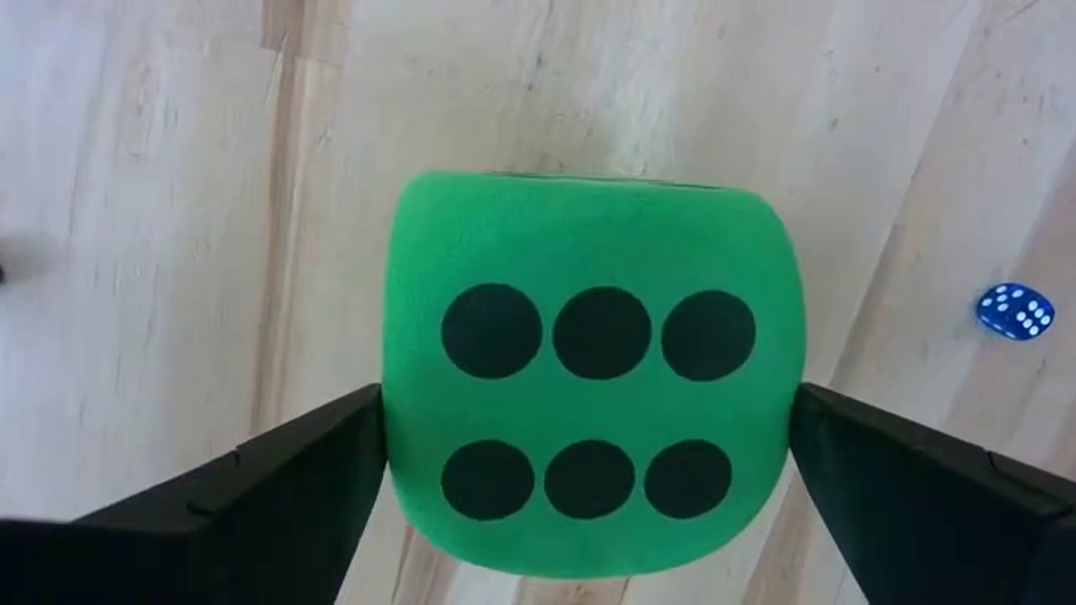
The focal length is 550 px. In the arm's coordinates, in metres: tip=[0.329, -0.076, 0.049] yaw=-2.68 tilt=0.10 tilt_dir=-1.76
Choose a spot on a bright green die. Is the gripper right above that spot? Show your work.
Bright green die: pixel (587, 387)
Spot straight below the gripper: (593, 401)
Gap right in the picture: about -0.003 m
Gap up in the picture: about 0.009 m
Picture right, in the arm's axes = (cos(yaw), sin(yaw)) = (cos(-2.68), sin(-2.68)) = (-0.895, -0.445)
Picture up, in the arm's axes = (-sin(yaw), cos(yaw)) = (0.445, -0.895)
Move = gap right * picture right + gap up * picture up = -0.003 * (-0.895, -0.445) + 0.009 * (0.445, -0.895) = (0.007, -0.007) m
Target = tip + move = (0.329, -0.076) + (0.007, -0.007) = (0.336, -0.083) m
Length of the move = sqrt(0.007^2 + (-0.007)^2) = 0.010 m
Lined up (within 0.02 m)? 0.010 < 0.02, so yes
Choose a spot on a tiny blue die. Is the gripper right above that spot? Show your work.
Tiny blue die: pixel (1014, 310)
Spot straight below the gripper: (593, 401)
Gap right in the picture: about 0.145 m
Gap up in the picture: about -0.001 m
Picture right, in the arm's axes = (cos(yaw), sin(yaw)) = (cos(-2.68), sin(-2.68)) = (-0.895, -0.445)
Picture up, in the arm's axes = (-sin(yaw), cos(yaw)) = (0.445, -0.895)
Move = gap right * picture right + gap up * picture up = 0.145 * (-0.895, -0.445) + (-0.001) * (0.445, -0.895) = (-0.130, -0.064) m
Target = tip + move = (0.329, -0.076) + (-0.130, -0.064) = (0.199, -0.140) m
Length of the move = sqrt((-0.130)^2 + (-0.064)^2) = 0.145 m
Lined up (within 0.02 m)? 0.145 >= 0.02, so no
